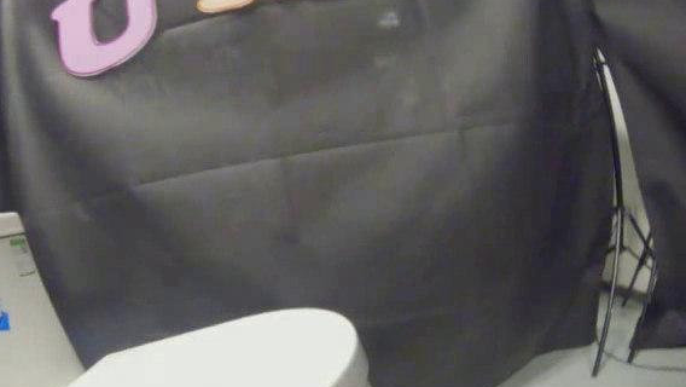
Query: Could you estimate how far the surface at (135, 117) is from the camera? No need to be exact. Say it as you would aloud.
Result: seven hundred sixty-three millimetres
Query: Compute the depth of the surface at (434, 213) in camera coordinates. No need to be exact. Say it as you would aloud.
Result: seven hundred fifty-six millimetres
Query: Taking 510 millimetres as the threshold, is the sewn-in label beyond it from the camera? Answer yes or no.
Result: sewn-in label not found
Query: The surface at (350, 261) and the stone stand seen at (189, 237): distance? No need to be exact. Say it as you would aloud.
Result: no stone stand in view
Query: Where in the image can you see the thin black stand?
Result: (616, 234)
